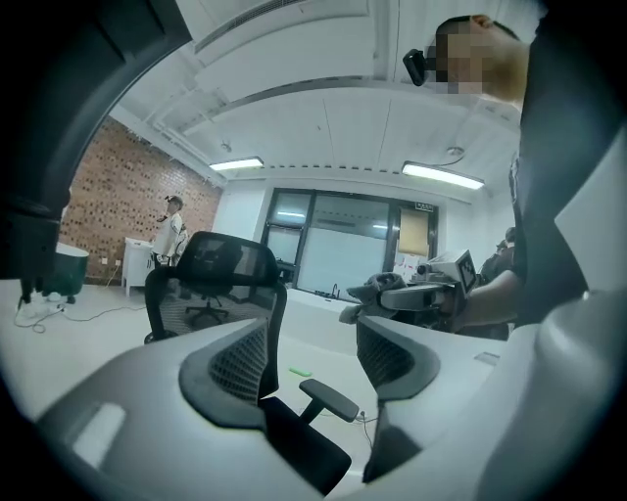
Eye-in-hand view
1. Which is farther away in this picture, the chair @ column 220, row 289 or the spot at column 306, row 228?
The spot at column 306, row 228 is farther.
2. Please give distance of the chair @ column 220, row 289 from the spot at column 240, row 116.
Around 251.5 centimeters.
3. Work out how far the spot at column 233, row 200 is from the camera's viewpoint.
Its depth is about 330.9 centimeters.
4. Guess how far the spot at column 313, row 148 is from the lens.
The camera is 222.7 centimeters from the spot at column 313, row 148.
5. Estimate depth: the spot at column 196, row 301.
The spot at column 196, row 301 sits about 40.6 centimeters away.
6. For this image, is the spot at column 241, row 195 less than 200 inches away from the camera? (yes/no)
yes
